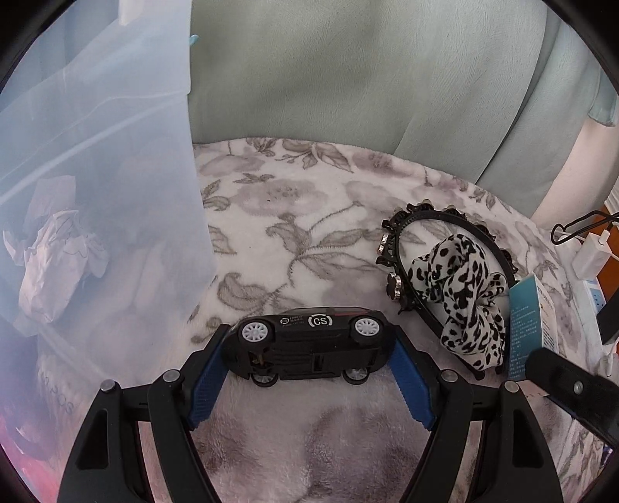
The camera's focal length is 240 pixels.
Can you tell if the black studded headband at <409, 247> is closer to the camera than the black toy car at <309, 350>? no
From the camera, how far is the floral blanket at <293, 240>? 16.0cm
Tell me the distance from the camera to the point at <363, 273>. 14.5cm
Distance of the leopard-print scrunchie at <460, 293> from the lens? 8.0cm
